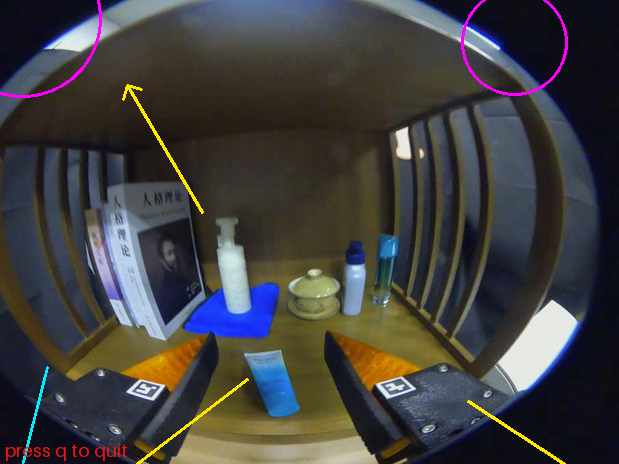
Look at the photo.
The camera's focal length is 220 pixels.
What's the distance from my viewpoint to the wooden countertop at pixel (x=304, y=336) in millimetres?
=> 300 mm
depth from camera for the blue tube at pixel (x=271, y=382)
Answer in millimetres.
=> 181 mm
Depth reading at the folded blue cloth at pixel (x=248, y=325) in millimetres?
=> 294 mm
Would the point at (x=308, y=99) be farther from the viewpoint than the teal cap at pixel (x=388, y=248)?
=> No
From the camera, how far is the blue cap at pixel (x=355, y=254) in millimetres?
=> 331 mm
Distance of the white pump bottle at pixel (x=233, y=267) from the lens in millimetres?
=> 316 mm
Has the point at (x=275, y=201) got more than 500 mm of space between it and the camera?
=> No
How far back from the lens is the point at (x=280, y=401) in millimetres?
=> 153 mm
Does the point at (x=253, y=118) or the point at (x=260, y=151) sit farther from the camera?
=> The point at (x=260, y=151)
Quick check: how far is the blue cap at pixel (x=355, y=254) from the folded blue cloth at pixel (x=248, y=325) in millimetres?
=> 199 mm
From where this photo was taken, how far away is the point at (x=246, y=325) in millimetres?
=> 293 mm
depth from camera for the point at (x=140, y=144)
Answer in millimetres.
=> 293 mm
